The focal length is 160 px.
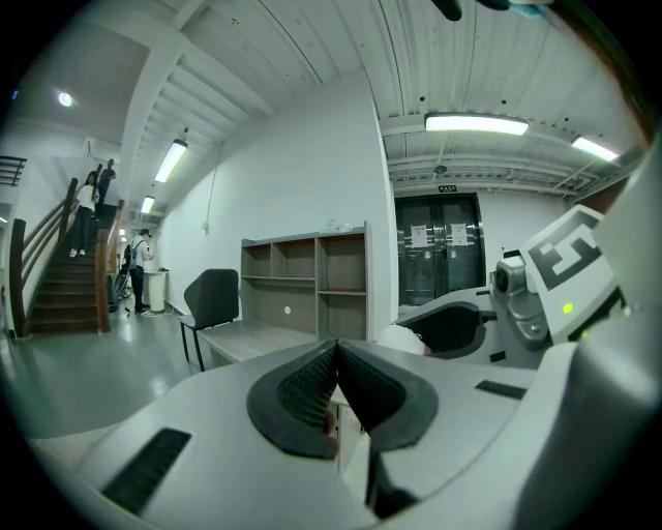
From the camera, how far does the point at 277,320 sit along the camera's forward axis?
40.26 inches

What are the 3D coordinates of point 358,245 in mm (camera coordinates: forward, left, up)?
(812, -139, 92)

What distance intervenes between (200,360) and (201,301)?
1.563ft

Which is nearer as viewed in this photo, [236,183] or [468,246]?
[236,183]

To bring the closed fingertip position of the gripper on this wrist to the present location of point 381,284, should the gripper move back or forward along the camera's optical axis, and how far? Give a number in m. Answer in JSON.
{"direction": "forward", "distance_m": 0.656}

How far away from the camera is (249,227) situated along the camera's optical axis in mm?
1186

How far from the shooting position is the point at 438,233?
287.5cm

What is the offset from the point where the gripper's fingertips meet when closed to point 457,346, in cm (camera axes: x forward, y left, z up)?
(1.1, -11.8, -3.0)

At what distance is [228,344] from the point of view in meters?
0.657

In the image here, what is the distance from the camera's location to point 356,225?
82.8cm

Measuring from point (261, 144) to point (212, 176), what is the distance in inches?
37.96

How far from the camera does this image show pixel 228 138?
4.992 feet

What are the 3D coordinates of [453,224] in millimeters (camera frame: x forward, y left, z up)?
(2745, -2547, 825)

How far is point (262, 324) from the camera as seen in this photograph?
998 millimetres

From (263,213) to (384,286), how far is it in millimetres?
1007

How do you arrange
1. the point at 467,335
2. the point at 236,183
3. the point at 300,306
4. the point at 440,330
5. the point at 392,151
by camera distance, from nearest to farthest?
the point at 467,335, the point at 440,330, the point at 300,306, the point at 236,183, the point at 392,151

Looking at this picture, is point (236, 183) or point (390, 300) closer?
point (390, 300)

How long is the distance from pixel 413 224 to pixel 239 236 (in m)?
3.193

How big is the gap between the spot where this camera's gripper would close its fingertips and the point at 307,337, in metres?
0.810

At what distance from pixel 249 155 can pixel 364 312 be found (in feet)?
5.622

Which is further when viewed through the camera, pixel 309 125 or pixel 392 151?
pixel 392 151

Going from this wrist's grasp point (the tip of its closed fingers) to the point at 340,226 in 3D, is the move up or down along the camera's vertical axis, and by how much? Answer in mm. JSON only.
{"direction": "up", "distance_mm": 234}

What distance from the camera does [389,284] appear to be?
2.459 ft

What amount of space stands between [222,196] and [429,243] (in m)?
3.577

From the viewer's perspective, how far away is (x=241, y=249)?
1.014m

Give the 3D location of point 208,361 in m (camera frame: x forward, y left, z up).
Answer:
(1.025, 1.089, -0.869)

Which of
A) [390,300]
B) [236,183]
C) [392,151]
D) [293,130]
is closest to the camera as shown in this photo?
[390,300]
